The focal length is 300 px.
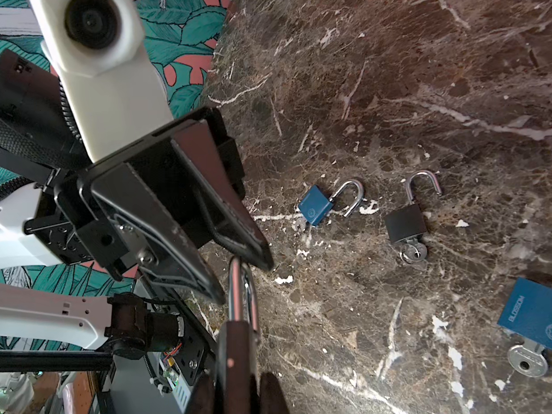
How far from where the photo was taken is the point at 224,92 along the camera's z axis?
661 mm

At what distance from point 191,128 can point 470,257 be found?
239 millimetres

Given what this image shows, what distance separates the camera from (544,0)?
0.283 meters

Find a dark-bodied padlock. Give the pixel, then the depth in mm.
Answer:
(234, 358), 83 mm

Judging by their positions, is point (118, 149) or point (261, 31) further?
point (261, 31)

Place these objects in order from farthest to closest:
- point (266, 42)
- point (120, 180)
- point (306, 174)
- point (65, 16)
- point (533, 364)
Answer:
point (266, 42) → point (306, 174) → point (533, 364) → point (120, 180) → point (65, 16)

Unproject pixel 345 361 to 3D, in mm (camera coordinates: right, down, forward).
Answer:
(67, 146, 311)

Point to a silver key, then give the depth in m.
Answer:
(527, 361), 0.222 m

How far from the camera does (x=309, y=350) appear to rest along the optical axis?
13.48 inches

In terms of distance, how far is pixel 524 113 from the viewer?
0.269 metres

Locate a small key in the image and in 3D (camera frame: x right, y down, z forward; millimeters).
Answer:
(413,253), at (120, 40, 289)

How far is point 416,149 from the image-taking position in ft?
1.056

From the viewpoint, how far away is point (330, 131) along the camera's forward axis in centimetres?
40.9

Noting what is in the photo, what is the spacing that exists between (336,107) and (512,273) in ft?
0.828

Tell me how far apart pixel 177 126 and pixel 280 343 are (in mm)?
294

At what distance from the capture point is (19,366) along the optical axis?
60.0 centimetres

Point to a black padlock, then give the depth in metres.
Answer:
(406, 224), 0.295 metres

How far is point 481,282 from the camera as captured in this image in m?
0.257

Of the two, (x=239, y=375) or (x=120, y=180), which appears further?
(x=120, y=180)

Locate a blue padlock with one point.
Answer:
(547, 323)

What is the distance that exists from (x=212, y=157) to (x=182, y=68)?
0.726m

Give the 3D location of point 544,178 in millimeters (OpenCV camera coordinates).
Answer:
(191, -19, 250)
